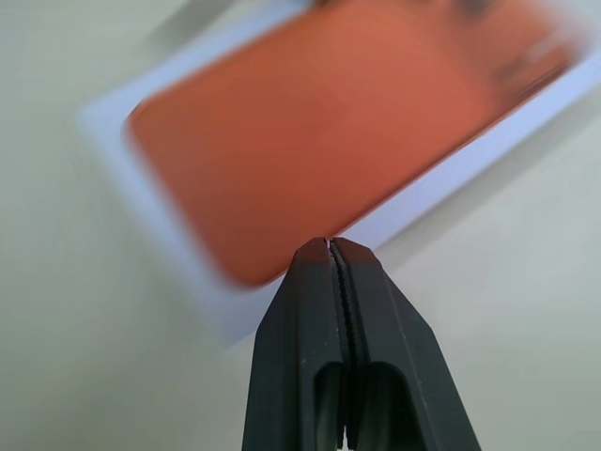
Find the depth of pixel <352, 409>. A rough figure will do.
approximately 6cm
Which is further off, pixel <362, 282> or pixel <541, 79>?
pixel <541, 79>
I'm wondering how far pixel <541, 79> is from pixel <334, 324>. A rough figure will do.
approximately 12cm
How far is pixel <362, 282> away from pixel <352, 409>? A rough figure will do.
approximately 2cm
